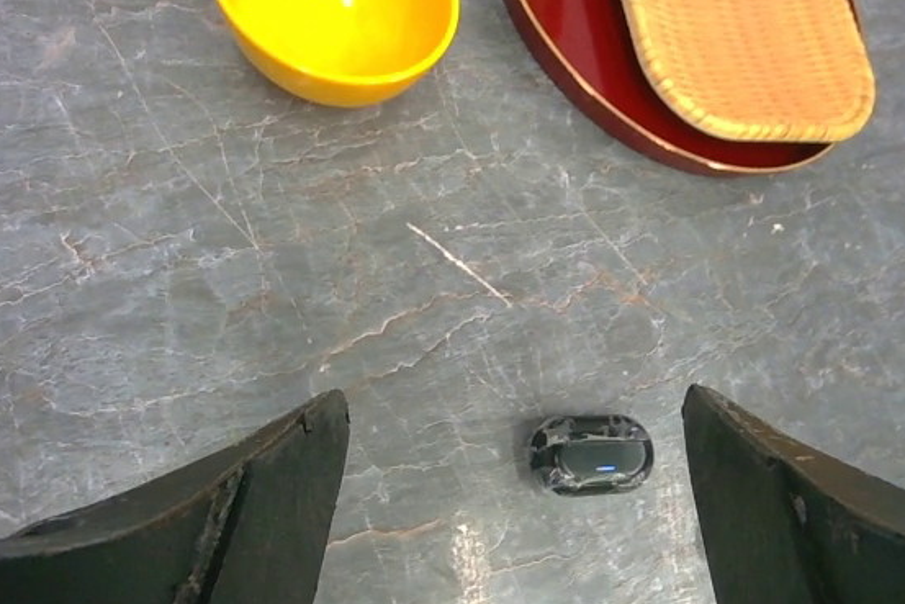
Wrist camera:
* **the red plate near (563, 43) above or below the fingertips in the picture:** above
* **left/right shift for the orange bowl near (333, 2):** 9.4 centimeters to the left
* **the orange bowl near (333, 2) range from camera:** 32.3 centimeters
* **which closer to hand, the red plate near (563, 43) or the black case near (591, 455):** the black case
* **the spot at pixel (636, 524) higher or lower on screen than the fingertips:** lower
